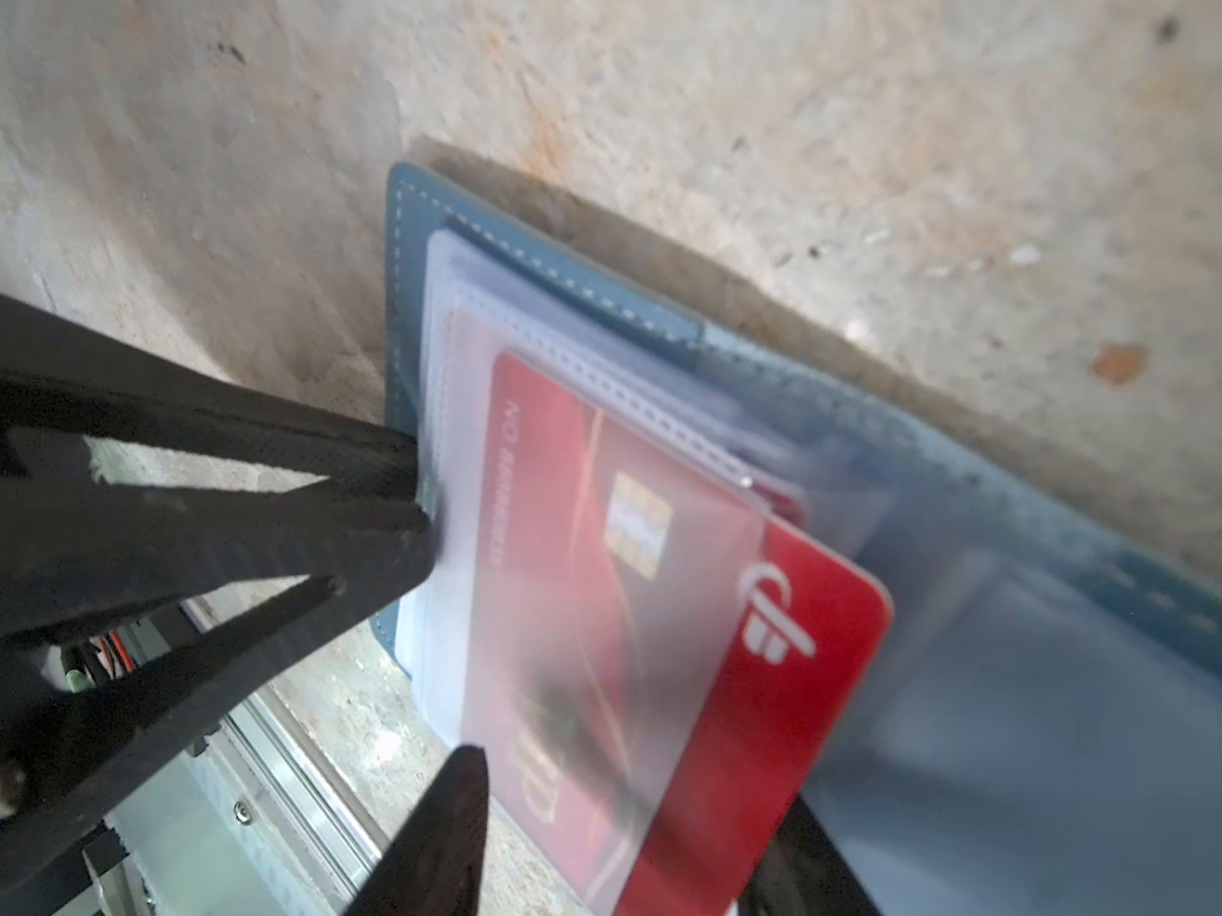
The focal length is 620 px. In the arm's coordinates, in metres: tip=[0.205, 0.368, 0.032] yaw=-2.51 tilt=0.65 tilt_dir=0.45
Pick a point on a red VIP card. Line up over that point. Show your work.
Red VIP card: at (675, 634)
Where the gripper would land: (595, 778)
Gap right in the picture: about 0.012 m
Gap up in the picture: about 0.031 m
Picture right, in the arm's axes = (cos(yaw), sin(yaw)) = (cos(-2.51), sin(-2.51)) = (-0.807, -0.590)
Picture up, in the arm's axes = (-sin(yaw), cos(yaw)) = (0.590, -0.807)
Move = gap right * picture right + gap up * picture up = 0.012 * (-0.807, -0.590) + 0.031 * (0.590, -0.807) = (0.009, -0.032) m
New position = tip + move = (0.205, 0.368) + (0.009, -0.032) = (0.214, 0.336) m
Length of the move = sqrt(0.009^2 + (-0.032)^2) = 0.033 m
Lined up to begin with (within 0.02 m)? 0.033 >= 0.02, so no
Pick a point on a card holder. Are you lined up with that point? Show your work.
Card holder: at (1109, 755)
Where the gripper would land: (595, 778)
Gap right in the picture: about 0.056 m
Gap up in the picture: about 0.031 m
Picture right, in the arm's axes = (cos(yaw), sin(yaw)) = (cos(-2.51), sin(-2.51)) = (-0.807, -0.590)
Picture up, in the arm's axes = (-sin(yaw), cos(yaw)) = (0.590, -0.807)
Move = gap right * picture right + gap up * picture up = 0.056 * (-0.807, -0.590) + 0.031 * (0.590, -0.807) = (-0.027, -0.058) m
New position = tip + move = (0.205, 0.368) + (-0.027, -0.058) = (0.178, 0.310) m
Length of the move = sqrt((-0.027)^2 + (-0.058)^2) = 0.064 m
Lined up (within 0.02 m)? 0.064 >= 0.02, so no
